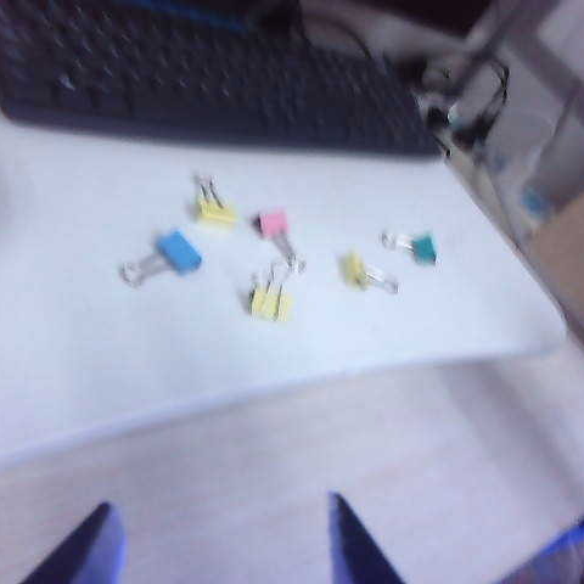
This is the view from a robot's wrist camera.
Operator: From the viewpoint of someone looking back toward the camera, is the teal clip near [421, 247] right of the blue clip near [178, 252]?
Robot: no
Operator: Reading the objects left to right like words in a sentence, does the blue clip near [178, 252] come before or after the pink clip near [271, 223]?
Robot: before
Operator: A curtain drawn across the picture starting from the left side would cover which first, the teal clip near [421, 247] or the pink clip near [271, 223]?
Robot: the pink clip
